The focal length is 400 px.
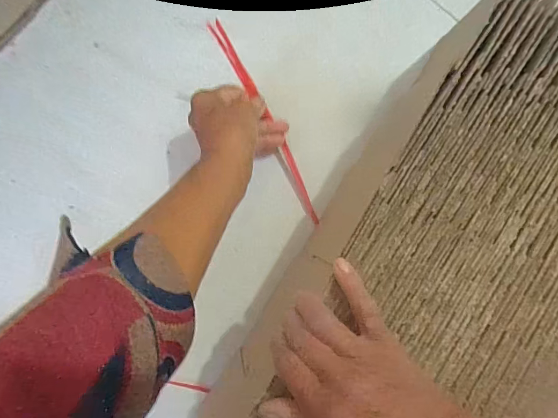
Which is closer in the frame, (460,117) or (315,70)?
(460,117)

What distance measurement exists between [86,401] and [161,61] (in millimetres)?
379

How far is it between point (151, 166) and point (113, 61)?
12.9cm

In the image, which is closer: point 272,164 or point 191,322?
point 191,322

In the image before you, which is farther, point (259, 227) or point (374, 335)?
point (259, 227)

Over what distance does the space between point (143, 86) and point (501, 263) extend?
0.391m

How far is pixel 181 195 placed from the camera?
0.892 ft

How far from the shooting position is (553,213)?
0.294 metres

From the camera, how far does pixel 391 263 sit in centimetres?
29.2

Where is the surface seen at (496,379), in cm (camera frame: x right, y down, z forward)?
(15.6, 12.2, 28.6)

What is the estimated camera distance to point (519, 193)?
0.296 m

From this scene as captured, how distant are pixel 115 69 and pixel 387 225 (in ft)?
1.140

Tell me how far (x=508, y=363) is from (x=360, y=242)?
0.136m

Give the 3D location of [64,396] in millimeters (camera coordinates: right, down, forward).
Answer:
(-84, 73, 156)

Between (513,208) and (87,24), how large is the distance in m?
0.468

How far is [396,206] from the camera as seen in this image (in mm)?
296

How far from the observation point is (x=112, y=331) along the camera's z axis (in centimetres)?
18.5

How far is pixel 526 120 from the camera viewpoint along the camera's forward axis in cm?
30.0

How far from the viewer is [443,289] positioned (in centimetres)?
29.1

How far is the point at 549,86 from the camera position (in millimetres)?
301

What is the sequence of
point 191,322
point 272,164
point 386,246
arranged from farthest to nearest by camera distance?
point 272,164, point 386,246, point 191,322

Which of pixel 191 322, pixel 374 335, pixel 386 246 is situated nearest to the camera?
pixel 191 322

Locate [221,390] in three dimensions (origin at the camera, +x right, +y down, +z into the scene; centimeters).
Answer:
(-6.0, 18.8, 41.1)
